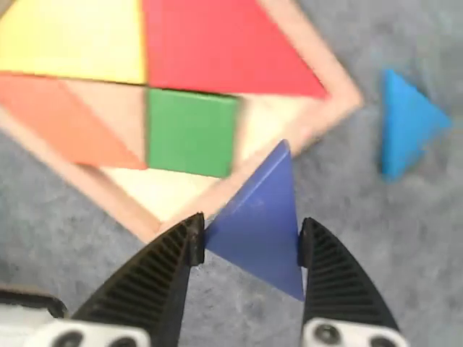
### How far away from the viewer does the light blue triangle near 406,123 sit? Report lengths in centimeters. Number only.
13.9

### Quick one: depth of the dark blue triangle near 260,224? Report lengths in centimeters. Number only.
11.8

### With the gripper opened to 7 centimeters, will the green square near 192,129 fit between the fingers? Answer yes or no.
Yes

